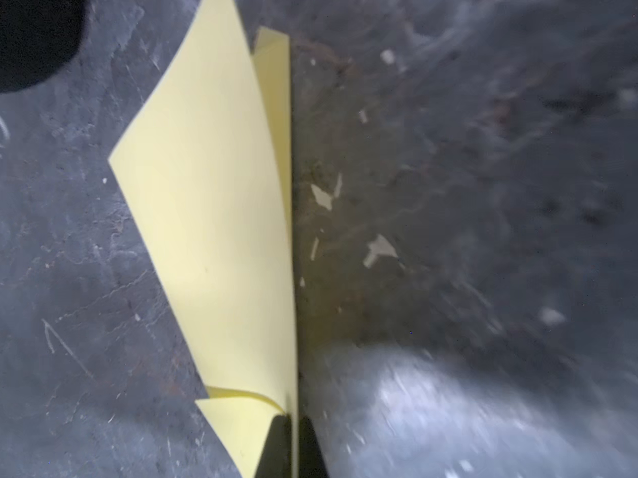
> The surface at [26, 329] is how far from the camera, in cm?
Its depth is about 25 centimeters.
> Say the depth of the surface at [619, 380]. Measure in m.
Looks like 0.09 meters.
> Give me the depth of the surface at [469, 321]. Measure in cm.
It's about 10 centimeters away.
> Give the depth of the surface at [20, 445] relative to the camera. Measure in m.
0.31 meters or so.
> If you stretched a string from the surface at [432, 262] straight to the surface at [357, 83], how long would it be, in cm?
5 centimeters or so.
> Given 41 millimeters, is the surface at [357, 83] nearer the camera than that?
No
